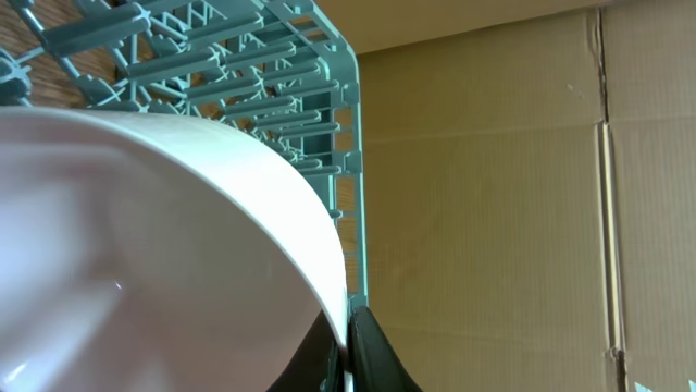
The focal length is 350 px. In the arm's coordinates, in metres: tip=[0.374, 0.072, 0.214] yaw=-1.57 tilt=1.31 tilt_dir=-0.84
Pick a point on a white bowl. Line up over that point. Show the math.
White bowl: pixel (172, 272)
Where the gripper would land: (101, 313)
Gap right in the picture ≈ 0.015 m
Gap up in the picture ≈ 0.015 m
Picture right, in the arm's axes = (cos(yaw), sin(yaw)) = (cos(-1.57), sin(-1.57)) = (0.001, -1.000)
Picture up, in the arm's axes = (-sin(yaw), cos(yaw)) = (1.000, 0.001)
Move = gap right × picture right + gap up × picture up = 0.015 × (0.001, -1.000) + 0.015 × (1.000, 0.001) = (0.015, -0.015) m
Target = tip + move = (0.374, 0.072) + (0.015, -0.015) = (0.389, 0.057) m
Length of the move = √(0.015² + (-0.015)²) = 0.021 m
Already lined up (within 0.02 m)? 0.021 ≥ 0.02, so no
